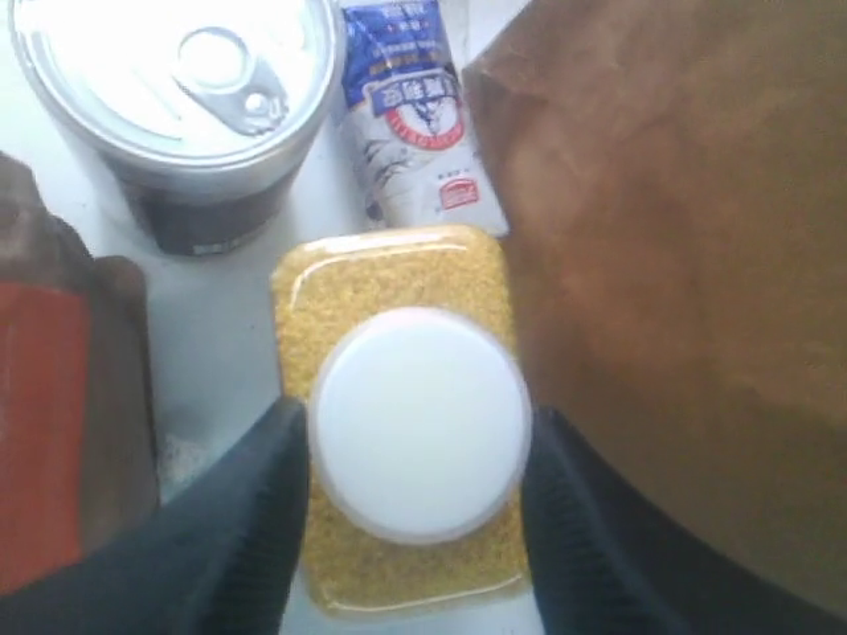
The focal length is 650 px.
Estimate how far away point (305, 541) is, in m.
0.082
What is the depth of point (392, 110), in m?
0.252
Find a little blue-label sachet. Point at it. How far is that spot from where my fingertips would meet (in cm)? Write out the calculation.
Where the fingertips would meet: pixel (418, 462), depth: about 12.0 cm
Little blue-label sachet: pixel (409, 119), depth: about 25.3 cm
Ahead = object depth - fingertip depth = 25.3 - 12.0 = 13.3 cm
Right of the fingertips: about -0.4 cm
Down from the fingertips: about -9.8 cm
Total distance = sqrt(ahead^2 + right^2 + down^2) = sqrt(13.3^2 + (-0.4)^2 + (-9.8)^2) = 16.5 cm
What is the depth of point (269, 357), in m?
0.272
